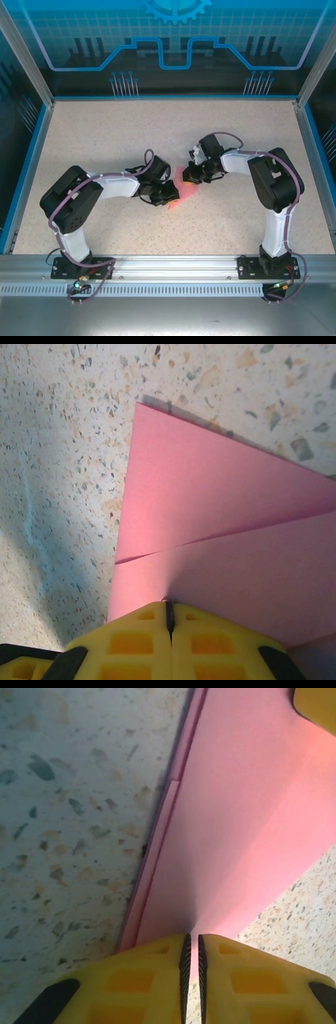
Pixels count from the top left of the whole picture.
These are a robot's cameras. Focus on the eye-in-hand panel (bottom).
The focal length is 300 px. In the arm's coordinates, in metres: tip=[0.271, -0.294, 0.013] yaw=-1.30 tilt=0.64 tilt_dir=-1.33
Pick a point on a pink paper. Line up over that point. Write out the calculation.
Pink paper: pixel (251, 798)
Spot straight below the gripper: (186, 941)
Error right in the image ≈ 0.022 m
Error up in the image ≈ 0.043 m
Image right, in the arm's axes = (cos(yaw), sin(yaw)) = (cos(-1.30), sin(-1.30)) = (0.267, -0.964)
Image up, in the arm's axes = (-sin(yaw), cos(yaw)) = (0.964, 0.267)
Move = error right × image right + error up × image up = 0.022 × (0.267, -0.964) + 0.043 × (0.964, 0.267) = (0.047, -0.010) m
Goal = tip + move = (0.271, -0.294) + (0.047, -0.010) = (0.318, -0.304) m
Distance to move = √(0.047² + (-0.010)²) = 0.048 m
Lined up already (within 0.02 m)? 0.048 ≥ 0.02, so no
